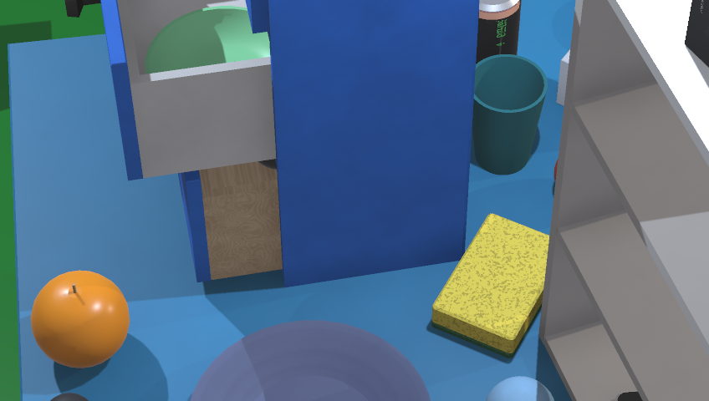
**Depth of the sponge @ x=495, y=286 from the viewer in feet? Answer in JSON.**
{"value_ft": 5.3}

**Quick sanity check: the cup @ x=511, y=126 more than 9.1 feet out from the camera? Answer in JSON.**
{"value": false}

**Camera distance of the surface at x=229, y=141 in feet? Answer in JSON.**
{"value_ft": 5.0}

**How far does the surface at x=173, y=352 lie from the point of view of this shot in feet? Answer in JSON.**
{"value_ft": 5.3}

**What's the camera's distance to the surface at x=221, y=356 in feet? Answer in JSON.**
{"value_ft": 5.2}

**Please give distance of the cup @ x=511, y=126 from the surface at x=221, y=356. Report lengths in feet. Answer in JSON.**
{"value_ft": 1.0}

